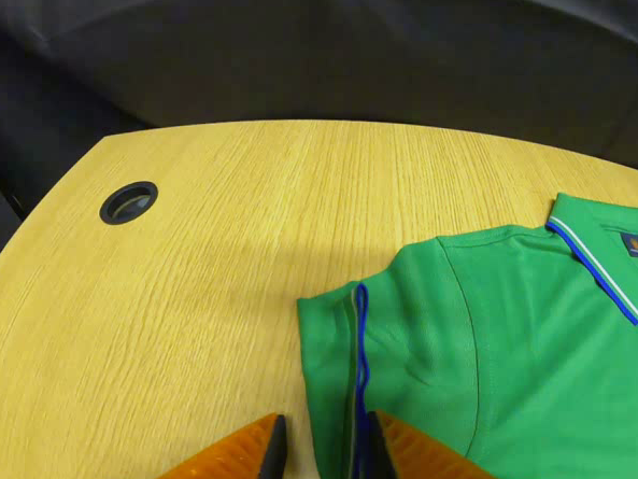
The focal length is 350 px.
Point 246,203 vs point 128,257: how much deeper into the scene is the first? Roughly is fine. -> 0.04 meters.
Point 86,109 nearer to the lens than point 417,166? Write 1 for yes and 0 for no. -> 0
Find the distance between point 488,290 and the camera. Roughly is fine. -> 0.17 meters.
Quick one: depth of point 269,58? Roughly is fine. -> 0.28 meters.
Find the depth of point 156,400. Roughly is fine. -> 0.13 meters.
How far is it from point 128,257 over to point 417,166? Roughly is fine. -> 0.23 meters.
